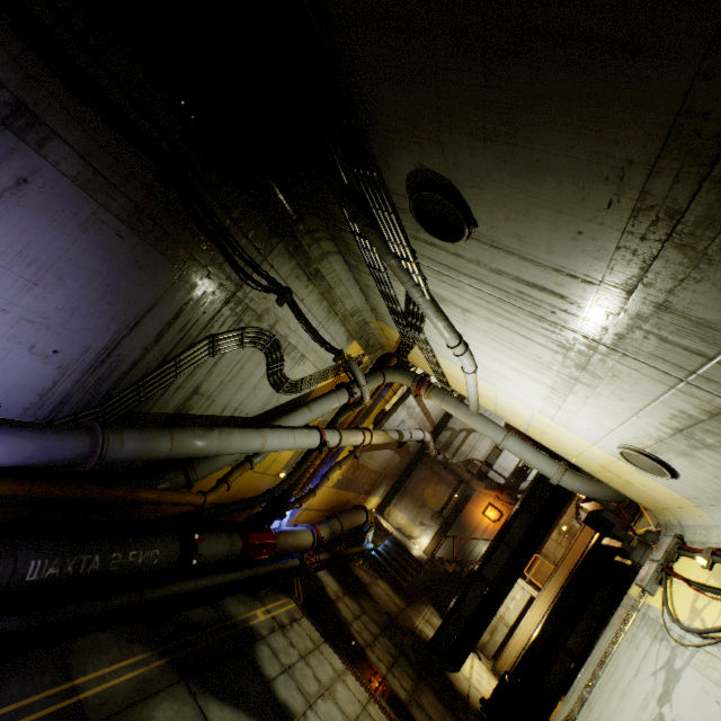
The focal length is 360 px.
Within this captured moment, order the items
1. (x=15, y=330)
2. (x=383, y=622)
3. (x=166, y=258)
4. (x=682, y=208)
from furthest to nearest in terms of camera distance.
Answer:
(x=383, y=622) > (x=166, y=258) > (x=15, y=330) > (x=682, y=208)

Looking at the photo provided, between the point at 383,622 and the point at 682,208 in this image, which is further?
the point at 383,622

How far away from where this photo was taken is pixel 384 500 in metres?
21.5

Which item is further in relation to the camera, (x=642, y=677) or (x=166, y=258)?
(x=642, y=677)

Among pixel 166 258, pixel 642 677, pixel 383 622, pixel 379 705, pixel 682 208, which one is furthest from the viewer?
pixel 383 622

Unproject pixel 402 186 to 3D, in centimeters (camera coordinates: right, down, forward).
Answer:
(48, -199, 412)

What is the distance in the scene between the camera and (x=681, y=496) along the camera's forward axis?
6.32 m

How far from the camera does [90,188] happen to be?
416 cm

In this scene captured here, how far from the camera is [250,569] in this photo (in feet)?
28.8

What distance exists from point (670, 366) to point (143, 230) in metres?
6.43

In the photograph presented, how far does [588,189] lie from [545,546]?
66.8ft

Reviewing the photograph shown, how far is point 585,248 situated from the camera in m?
3.17

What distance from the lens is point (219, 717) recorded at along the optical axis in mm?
5410

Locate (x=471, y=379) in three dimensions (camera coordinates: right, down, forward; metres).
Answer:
(2.38, 0.40, 7.73)

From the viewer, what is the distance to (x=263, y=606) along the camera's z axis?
8398mm

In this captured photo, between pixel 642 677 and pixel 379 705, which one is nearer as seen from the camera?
pixel 642 677

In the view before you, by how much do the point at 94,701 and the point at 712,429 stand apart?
816cm

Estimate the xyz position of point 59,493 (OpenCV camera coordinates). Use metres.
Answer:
(-3.83, 1.70, 4.58)

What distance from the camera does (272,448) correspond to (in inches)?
295

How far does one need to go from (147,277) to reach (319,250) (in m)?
3.26

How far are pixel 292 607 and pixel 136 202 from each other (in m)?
9.54

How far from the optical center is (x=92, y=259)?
14.9 ft

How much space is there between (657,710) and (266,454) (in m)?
7.61
